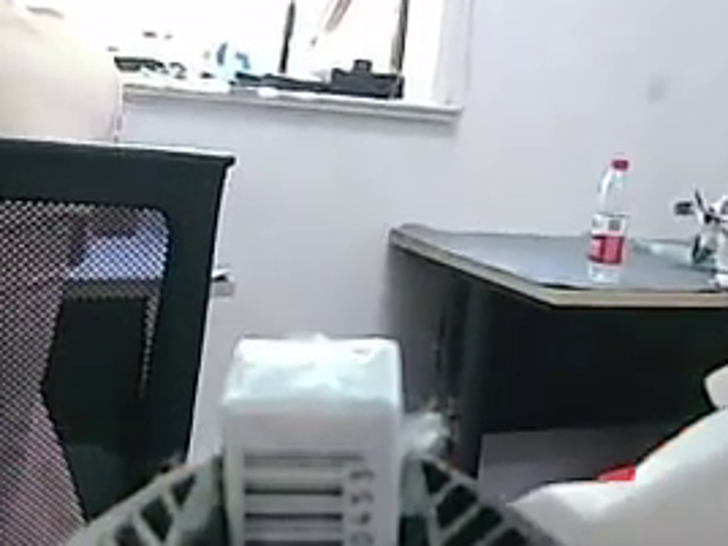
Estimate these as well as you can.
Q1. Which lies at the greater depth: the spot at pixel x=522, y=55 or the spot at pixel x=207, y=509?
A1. The spot at pixel x=522, y=55

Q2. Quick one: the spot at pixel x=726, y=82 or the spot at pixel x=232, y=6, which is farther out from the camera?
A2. The spot at pixel x=726, y=82

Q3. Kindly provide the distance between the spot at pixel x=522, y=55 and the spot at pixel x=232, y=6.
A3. Around 0.66m

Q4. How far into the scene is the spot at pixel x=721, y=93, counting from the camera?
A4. Around 2.95m

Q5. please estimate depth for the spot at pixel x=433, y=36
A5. Around 2.66m

